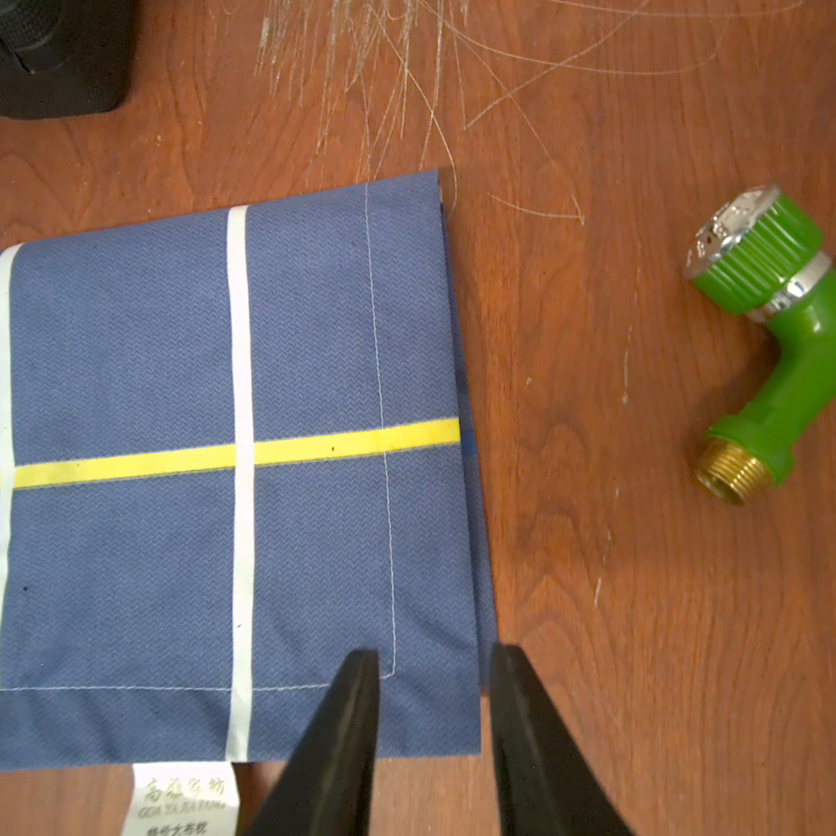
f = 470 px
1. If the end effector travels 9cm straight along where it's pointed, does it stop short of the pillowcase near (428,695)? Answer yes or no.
No.
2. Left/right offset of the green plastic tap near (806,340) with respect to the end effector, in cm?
Right 12.5cm.
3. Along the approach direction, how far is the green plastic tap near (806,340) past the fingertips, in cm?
Approx. 9.4cm.
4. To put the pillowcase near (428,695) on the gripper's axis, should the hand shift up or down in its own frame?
Down.
